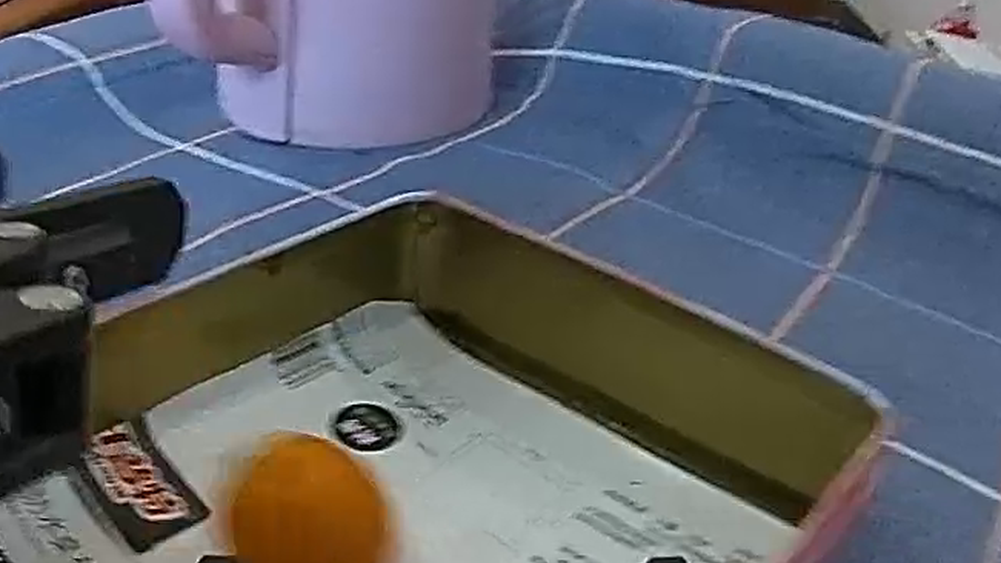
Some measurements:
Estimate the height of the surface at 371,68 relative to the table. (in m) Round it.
0.03

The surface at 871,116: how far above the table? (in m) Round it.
0.04

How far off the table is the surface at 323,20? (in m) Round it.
0.05

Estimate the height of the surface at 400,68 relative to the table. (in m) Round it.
0.03

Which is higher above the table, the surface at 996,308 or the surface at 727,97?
surface at 727,97

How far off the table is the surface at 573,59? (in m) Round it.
0.02

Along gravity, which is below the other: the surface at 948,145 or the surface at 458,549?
surface at 458,549

